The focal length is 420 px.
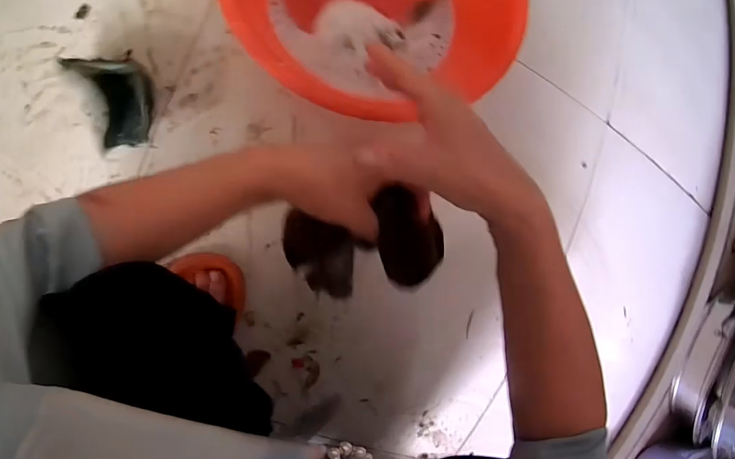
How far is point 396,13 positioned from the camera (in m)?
0.500

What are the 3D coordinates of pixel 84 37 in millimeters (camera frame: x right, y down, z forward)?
(-356, -246, 406)

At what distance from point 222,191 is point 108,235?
7.8 centimetres

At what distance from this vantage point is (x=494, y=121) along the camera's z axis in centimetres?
56.8

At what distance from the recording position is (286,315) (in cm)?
51.8

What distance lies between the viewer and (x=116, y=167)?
452 millimetres

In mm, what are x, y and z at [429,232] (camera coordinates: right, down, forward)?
(51, 3, 342)

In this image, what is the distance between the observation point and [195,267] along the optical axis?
47.2 centimetres

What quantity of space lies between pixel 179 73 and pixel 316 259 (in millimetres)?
286

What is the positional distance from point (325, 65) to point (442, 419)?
52.9cm

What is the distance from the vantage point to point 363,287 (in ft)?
1.749

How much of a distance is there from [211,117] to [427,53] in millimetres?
280

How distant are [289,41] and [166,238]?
0.318 metres

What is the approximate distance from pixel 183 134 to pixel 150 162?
54mm

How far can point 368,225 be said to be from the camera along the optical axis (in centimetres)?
31.3

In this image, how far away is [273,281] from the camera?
508 millimetres

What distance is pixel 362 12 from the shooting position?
458 millimetres

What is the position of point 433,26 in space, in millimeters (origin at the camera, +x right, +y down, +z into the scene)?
(94, -254, 489)
